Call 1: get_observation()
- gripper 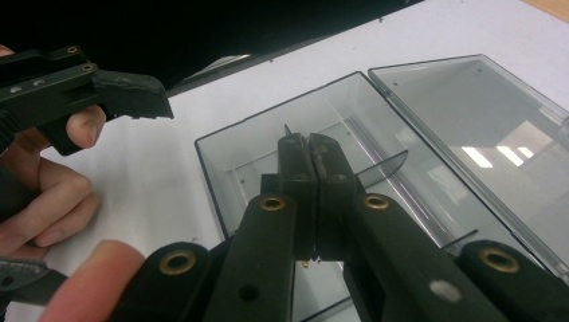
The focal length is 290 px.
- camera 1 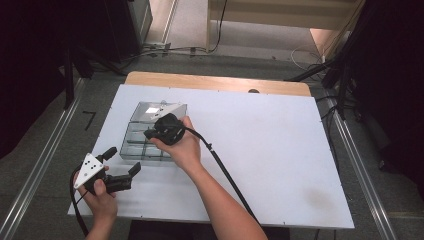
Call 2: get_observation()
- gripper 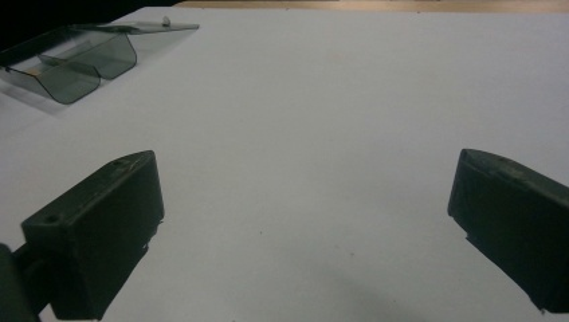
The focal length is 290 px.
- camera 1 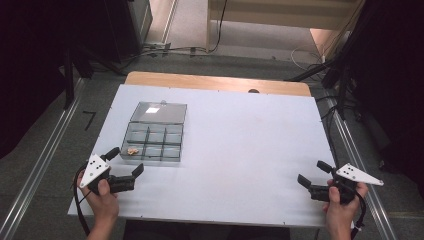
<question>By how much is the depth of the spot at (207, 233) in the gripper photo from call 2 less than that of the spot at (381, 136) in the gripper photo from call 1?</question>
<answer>2.8 cm</answer>
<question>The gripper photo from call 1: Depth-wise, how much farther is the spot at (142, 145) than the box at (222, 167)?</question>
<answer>~4.2 cm</answer>
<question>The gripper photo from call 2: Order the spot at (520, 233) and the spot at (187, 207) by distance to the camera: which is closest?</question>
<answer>The spot at (520, 233)</answer>
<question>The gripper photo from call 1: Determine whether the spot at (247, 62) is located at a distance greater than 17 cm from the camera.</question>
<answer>Yep</answer>
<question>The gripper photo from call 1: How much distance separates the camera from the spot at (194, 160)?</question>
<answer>~23.9 cm</answer>
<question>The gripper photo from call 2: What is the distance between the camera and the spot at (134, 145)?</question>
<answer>~26.6 cm</answer>
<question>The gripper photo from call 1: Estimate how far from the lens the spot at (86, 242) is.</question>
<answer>~21.1 cm</answer>
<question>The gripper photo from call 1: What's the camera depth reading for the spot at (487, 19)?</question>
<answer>~28.2 cm</answer>
